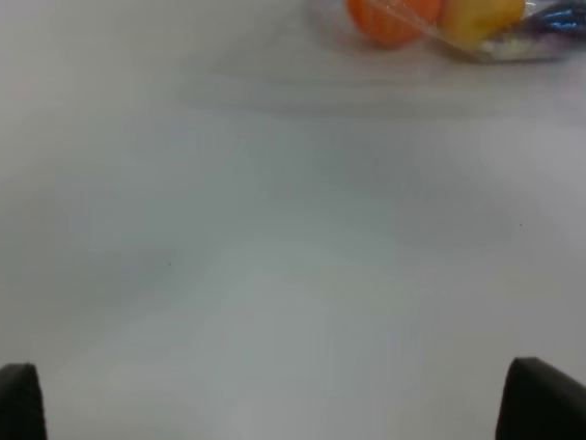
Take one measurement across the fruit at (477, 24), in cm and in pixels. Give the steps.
Real size ≈ 5.6 cm
Edges: (439, 24), (511, 24)
Apparent size = 511 − 439 = 72 px
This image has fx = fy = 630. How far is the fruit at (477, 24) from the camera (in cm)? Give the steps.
Depth = focal length × real size ÷ apparent size = 630 × 5.6 ÷ 72 = 49.0 cm
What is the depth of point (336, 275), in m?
0.448
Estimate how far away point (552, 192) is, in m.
0.493
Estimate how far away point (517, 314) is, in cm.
43.3
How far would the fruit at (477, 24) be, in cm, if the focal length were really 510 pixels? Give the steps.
Depth = focal length × real size ÷ apparent size = 510 × 5.6 ÷ 72 = 39.7 cm
